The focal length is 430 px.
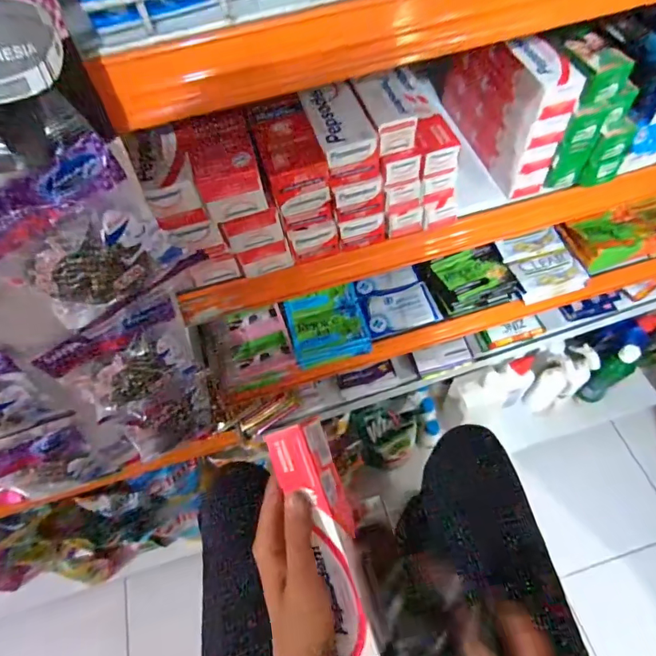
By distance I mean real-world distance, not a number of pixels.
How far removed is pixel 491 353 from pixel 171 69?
0.605 m

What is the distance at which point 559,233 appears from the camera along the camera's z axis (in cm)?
60.0

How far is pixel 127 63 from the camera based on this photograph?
0.780ft

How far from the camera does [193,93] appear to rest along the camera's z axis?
27.3 cm

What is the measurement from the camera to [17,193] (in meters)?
0.207

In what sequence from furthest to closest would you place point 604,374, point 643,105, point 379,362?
point 604,374 > point 379,362 > point 643,105

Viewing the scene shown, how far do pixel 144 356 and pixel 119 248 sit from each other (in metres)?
0.124

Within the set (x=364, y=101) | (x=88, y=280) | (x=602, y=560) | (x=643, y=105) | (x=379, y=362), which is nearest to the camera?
(x=88, y=280)

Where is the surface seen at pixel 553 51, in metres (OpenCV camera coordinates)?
(0.177, -0.217, 0.340)

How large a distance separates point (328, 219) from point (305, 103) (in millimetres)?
91

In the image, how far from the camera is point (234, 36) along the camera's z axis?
26.8 centimetres

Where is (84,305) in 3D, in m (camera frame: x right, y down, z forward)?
(-0.141, -0.013, 0.252)

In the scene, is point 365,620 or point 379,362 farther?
point 379,362

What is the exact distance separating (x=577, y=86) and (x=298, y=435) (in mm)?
332

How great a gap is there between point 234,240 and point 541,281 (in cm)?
40.9

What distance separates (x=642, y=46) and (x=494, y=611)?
1.892 ft

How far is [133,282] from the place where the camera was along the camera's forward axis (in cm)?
24.6

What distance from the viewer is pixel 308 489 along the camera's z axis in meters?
0.311

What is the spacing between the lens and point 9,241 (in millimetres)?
212

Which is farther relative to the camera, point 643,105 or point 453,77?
point 453,77

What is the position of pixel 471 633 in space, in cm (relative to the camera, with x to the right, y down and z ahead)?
(16.1, 34.2, 48.7)

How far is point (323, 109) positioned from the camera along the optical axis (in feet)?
1.111

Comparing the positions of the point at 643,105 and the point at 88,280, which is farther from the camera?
the point at 643,105
